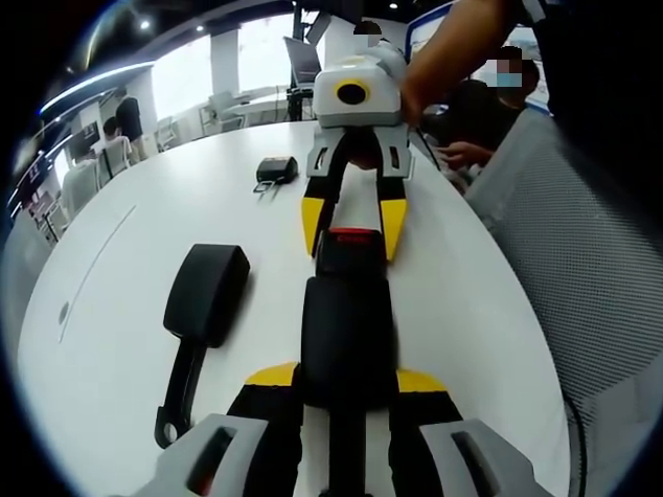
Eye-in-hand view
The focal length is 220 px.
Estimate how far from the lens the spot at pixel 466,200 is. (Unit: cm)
27.8 centimetres

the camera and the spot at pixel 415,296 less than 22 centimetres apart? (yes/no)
yes

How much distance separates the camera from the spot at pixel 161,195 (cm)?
29.8 centimetres

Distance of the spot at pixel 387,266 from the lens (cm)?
17.4 centimetres

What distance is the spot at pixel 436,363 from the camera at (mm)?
114 millimetres

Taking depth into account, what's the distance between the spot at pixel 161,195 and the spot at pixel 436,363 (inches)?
17.5 inches

